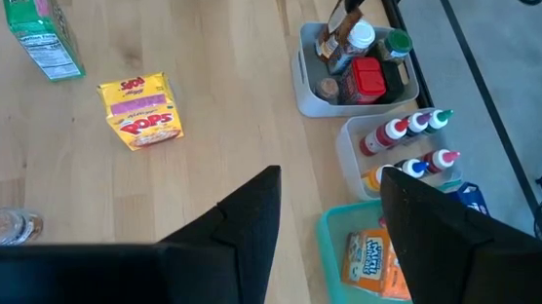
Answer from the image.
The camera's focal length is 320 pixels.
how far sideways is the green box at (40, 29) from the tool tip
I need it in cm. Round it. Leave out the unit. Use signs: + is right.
-30
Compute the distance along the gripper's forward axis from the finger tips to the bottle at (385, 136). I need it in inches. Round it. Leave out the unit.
14
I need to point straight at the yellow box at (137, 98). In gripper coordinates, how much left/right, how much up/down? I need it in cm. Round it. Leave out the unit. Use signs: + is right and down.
-19, 4
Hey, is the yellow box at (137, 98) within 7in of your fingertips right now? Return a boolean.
false
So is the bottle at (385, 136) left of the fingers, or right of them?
right
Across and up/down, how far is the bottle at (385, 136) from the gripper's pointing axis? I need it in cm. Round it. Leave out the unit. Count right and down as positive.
11, 13
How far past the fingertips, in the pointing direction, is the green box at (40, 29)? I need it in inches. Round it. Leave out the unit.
10
